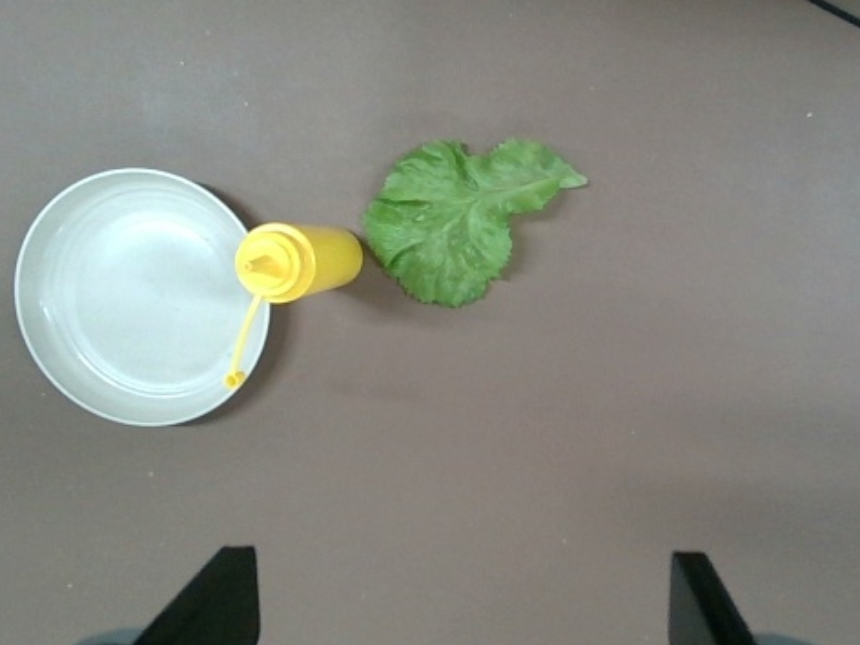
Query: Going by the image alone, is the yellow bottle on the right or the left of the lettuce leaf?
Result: Left.
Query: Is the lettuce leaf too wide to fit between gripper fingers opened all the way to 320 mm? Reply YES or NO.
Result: NO.
